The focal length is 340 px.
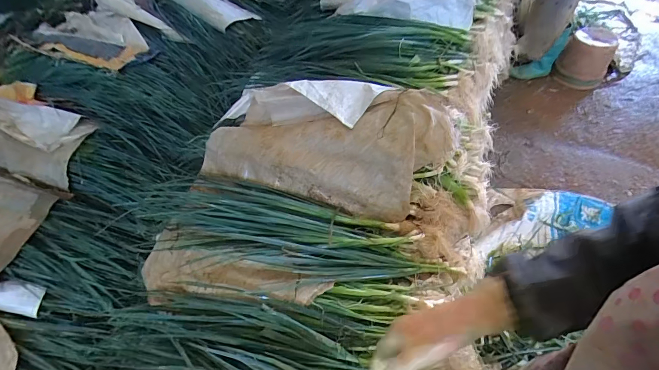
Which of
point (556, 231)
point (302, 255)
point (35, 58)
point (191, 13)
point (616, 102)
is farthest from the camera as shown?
point (616, 102)

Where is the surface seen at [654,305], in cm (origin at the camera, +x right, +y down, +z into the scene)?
(19.7, 7.3, 20.4)

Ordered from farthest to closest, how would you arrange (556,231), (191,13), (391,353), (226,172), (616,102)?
(616,102)
(191,13)
(556,231)
(226,172)
(391,353)

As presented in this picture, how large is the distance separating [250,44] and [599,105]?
72.71 inches

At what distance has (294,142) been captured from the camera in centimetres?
81.5

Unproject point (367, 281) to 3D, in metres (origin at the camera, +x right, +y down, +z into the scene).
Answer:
(0.077, 0.194, 0.676)

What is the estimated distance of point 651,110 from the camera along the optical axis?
1.726 meters

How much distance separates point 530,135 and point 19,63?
2.175 meters

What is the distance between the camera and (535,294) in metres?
0.349

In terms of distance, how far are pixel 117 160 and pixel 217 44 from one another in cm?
70.0

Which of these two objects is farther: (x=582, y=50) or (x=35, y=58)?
(x=582, y=50)

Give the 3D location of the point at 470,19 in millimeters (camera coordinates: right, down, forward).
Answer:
(462, -542, 1103)

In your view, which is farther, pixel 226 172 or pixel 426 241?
pixel 226 172

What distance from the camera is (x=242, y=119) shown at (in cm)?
101.5

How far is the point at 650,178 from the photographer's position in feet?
4.767

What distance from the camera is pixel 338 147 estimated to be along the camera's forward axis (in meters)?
0.780

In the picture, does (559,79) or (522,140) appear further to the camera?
(559,79)

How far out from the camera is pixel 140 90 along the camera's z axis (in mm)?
1219

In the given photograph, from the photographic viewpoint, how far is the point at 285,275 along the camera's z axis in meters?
0.689

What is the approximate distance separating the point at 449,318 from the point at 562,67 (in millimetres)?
2130

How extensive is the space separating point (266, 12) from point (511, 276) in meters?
1.830

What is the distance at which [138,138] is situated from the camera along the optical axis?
1270mm

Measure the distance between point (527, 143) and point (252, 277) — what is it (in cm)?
157.6
